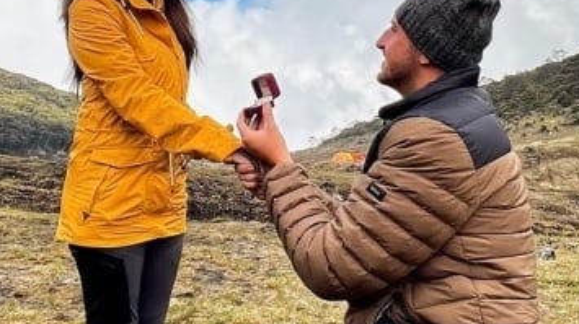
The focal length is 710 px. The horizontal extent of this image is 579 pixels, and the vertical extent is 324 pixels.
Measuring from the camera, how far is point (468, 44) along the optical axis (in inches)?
90.0

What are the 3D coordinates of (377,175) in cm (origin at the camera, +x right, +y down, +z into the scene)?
(27, 4, 216)

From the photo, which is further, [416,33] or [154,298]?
[154,298]

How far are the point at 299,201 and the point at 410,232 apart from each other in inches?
16.6

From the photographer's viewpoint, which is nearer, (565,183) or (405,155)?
(405,155)

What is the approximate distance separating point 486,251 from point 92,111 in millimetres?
1847

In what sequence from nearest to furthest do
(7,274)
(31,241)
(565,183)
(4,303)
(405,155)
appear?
(405,155) < (4,303) < (7,274) < (31,241) < (565,183)

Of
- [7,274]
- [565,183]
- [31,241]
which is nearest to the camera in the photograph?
[7,274]

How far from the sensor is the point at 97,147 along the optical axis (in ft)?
10.2

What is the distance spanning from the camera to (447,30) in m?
2.27

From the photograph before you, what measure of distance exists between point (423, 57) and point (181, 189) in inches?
59.1

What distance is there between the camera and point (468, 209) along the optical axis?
81.7 inches

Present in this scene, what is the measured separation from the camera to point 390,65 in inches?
94.1

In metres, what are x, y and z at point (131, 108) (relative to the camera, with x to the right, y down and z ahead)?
(-0.64, -0.22, 2.95)

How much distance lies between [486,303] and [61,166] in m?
18.2

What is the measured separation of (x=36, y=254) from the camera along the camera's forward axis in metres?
10.1

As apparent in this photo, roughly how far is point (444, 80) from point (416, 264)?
615 millimetres

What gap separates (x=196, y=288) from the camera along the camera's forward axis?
8.74 metres

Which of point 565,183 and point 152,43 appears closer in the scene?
point 152,43

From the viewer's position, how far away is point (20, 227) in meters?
12.2

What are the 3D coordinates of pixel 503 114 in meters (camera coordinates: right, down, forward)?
(17.85, -3.96, 58.11)

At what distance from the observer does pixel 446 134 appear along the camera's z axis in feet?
6.81

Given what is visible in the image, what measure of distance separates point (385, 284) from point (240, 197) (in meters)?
14.7
